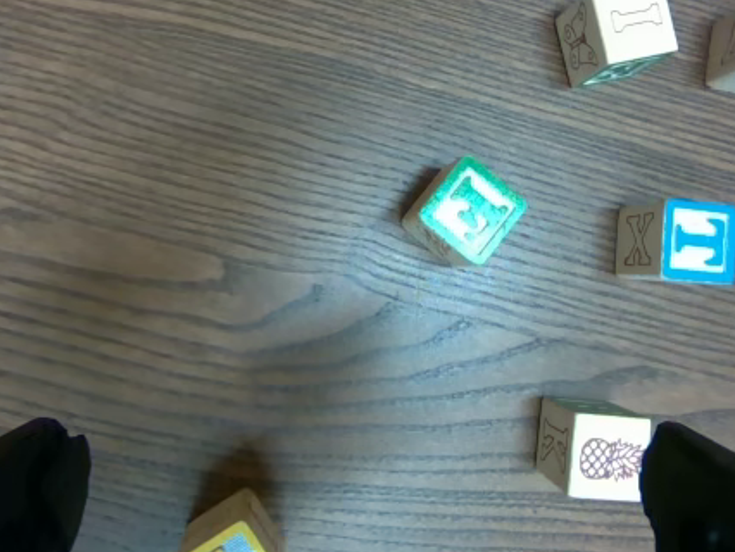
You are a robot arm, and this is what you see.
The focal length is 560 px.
The green-faced cube at (459, 219) is roughly 3.2 centimeters across.
The range from the camera to the green-faced cube at (459, 219) is 20.2 centimeters.
